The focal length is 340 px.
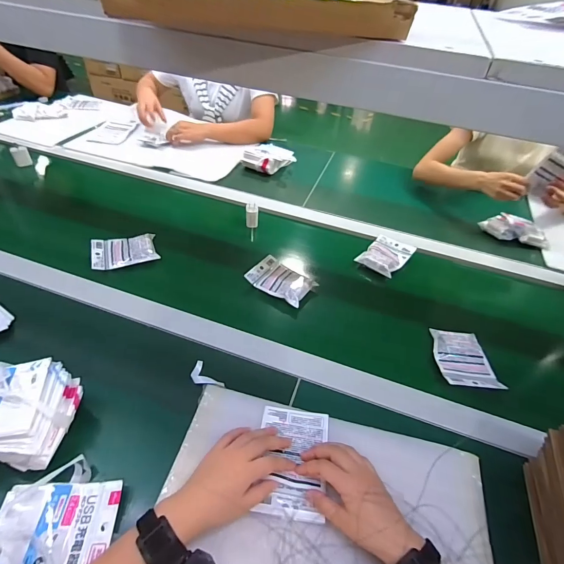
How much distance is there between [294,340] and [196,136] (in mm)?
738

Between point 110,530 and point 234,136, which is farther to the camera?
point 234,136

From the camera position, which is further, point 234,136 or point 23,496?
point 234,136

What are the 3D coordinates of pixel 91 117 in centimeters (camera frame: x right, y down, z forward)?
(-70.8, -61.0, 127.0)

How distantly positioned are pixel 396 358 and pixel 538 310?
0.48 meters

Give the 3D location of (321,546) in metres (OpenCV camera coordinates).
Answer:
(0.047, 0.314, 0.406)

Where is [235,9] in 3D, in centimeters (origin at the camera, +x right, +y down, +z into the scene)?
(-3.7, -21.6, 27.1)

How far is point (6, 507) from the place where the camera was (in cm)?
41.2

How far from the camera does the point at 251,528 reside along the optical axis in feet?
1.37

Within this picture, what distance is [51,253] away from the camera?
1.56 metres

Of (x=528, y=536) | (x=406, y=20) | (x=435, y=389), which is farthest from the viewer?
(x=435, y=389)

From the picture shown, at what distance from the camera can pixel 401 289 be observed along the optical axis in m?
0.79

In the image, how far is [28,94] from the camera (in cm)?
134.8

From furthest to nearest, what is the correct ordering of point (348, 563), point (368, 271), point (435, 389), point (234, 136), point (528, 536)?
point (234, 136), point (368, 271), point (435, 389), point (528, 536), point (348, 563)

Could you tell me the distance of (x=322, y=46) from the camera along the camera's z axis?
1.008 ft

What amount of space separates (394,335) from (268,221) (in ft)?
1.64

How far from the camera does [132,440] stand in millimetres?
497

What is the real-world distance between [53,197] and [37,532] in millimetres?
1437

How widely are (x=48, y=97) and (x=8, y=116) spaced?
20.7 cm

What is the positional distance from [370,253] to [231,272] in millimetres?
348

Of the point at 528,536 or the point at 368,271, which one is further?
the point at 368,271

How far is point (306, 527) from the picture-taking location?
0.42m

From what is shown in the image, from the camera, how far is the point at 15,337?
0.60m
